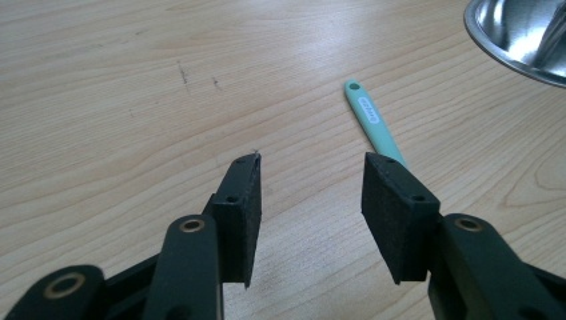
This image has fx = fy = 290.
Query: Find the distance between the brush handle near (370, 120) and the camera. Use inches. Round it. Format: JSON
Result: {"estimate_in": 7}
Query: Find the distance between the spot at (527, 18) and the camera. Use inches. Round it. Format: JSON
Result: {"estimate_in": 10}
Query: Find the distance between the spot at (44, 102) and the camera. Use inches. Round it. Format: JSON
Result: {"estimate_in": 8}
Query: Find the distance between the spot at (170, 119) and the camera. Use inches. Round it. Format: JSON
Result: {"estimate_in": 8}
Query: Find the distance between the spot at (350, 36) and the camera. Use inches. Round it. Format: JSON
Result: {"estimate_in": 10}
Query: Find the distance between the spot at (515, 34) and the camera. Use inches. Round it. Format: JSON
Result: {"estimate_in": 9}
